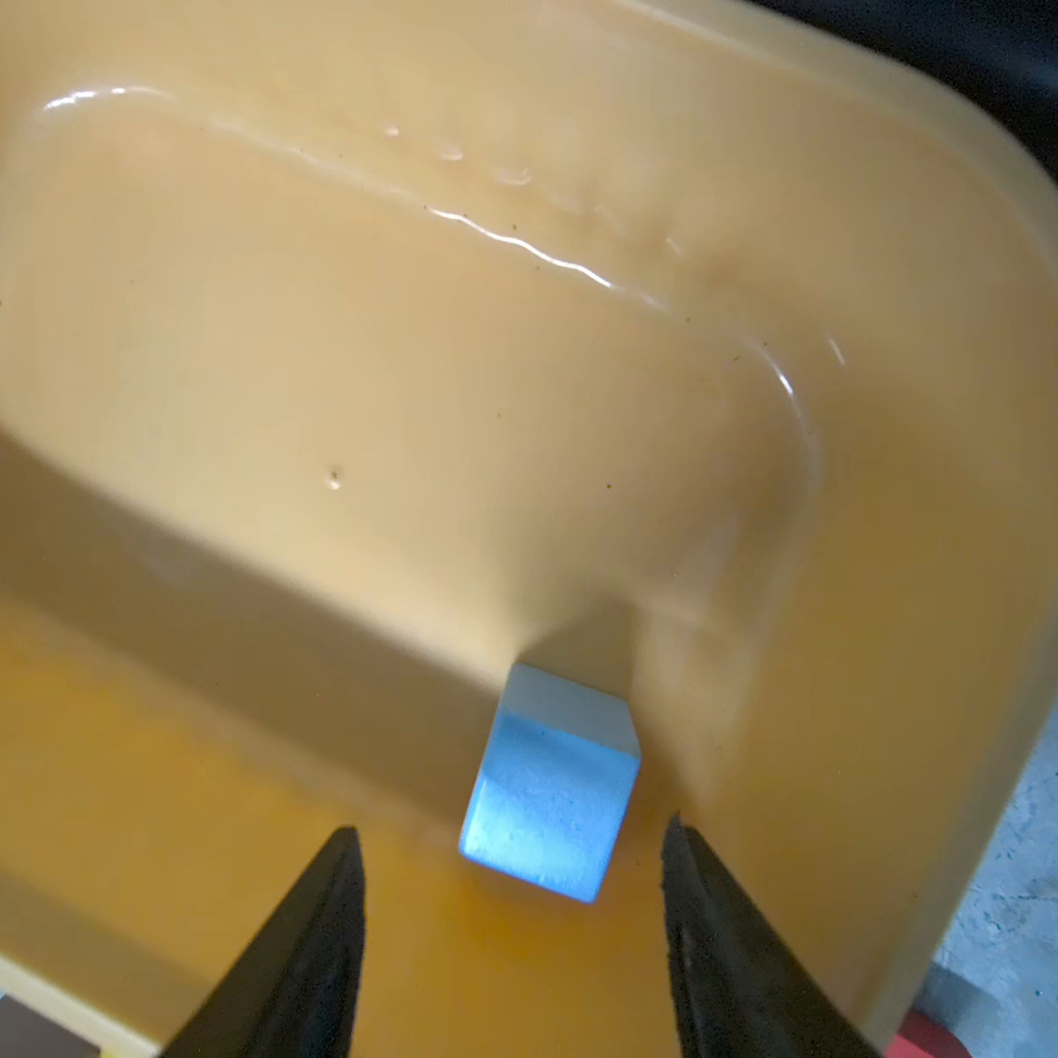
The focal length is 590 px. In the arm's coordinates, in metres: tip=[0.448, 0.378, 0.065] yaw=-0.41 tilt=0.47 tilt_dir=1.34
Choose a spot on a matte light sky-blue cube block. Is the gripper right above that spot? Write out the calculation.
Matte light sky-blue cube block: at (559, 769)
Spot straight below the gripper: (513, 802)
Offset right in the image ≈ 0.009 m
Offset up in the image ≈ 0.006 m
Image right, in the arm's axes = (cos(yaw), sin(yaw)) = (cos(-0.41), sin(-0.41)) = (0.917, -0.399)
Image up, in the arm's axes = (-sin(yaw), cos(yaw)) = (0.399, 0.917)
Move = offset right × image right + offset up × image up = 0.009 × (0.917, -0.399) + 0.006 × (0.399, 0.917) = (0.011, 0.002) m
Target = tip + move = (0.448, 0.378) + (0.011, 0.002) = (0.459, 0.380) m
Distance to move = √(0.011² + 0.002²) = 0.011 m
Lined up (within 0.02 m)? 0.011 < 0.02, so yes
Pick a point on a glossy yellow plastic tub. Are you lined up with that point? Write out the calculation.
Glossy yellow plastic tub: at (230, 368)
Spot straight below the gripper: (513, 802)
Offset right in the image ≈ -0.073 m
Offset up in the image ≈ 0.086 m
Image right, in the arm's axes = (cos(yaw), sin(yaw)) = (cos(-0.41), sin(-0.41)) = (0.917, -0.399)
Image up, in the arm's axes = (-sin(yaw), cos(yaw)) = (0.399, 0.917)
Move = offset right × image right + offset up × image up = -0.073 × (0.917, -0.399) + 0.086 × (0.399, 0.917) = (-0.033, 0.108) m
Target = tip + move = (0.448, 0.378) + (-0.033, 0.108) = (0.415, 0.486) m
Distance to move = √((-0.033)² + 0.108²) = 0.113 m
Lined up (within 0.02 m)? 0.113 ≥ 0.02, so no
